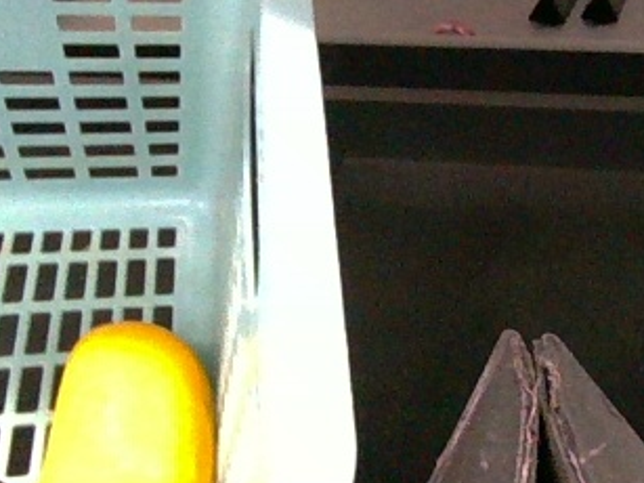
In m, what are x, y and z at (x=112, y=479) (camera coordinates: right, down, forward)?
(-0.072, 0.083, 0.314)

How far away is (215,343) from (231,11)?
15.0 centimetres

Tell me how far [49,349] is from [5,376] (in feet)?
0.068

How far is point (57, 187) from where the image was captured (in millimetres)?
441

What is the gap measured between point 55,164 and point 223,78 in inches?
4.03

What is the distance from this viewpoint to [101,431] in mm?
326

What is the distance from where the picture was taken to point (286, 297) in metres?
0.203

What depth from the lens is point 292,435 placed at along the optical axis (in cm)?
18.1

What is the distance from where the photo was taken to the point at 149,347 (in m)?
0.351

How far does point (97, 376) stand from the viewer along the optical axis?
34.2cm

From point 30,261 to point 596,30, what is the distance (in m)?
0.767

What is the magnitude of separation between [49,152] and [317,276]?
27.0 cm

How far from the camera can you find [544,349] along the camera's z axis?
91 millimetres

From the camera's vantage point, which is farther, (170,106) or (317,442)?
(170,106)

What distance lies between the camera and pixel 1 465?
366 millimetres

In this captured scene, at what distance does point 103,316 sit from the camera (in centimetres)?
41.3

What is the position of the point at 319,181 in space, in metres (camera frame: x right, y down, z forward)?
(0.000, -0.016, 0.227)

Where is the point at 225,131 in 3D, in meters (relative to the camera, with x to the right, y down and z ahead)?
(-0.044, -0.052, 0.403)

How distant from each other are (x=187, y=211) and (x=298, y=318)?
25.3 centimetres
